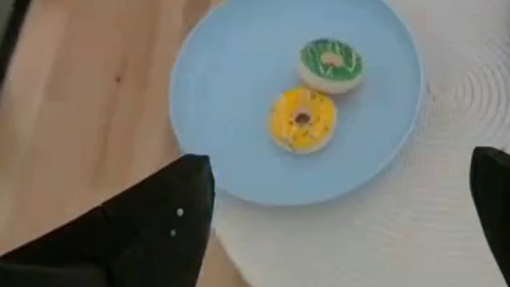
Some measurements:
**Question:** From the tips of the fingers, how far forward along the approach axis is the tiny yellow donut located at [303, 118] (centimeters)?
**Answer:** 20.0

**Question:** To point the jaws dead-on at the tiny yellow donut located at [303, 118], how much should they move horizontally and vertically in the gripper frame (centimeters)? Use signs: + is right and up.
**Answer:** [-0.7, -7.9]

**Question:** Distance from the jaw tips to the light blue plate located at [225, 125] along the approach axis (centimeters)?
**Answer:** 22.0

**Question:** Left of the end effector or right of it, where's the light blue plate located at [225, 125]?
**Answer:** left

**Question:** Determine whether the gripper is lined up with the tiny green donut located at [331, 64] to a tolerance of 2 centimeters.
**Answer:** No

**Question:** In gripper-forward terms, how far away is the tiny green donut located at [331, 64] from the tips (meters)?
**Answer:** 0.216

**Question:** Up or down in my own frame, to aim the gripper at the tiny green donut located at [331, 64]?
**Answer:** down

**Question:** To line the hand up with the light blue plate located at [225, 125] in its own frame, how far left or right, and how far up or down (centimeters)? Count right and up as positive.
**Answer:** [-6.5, -9.5]

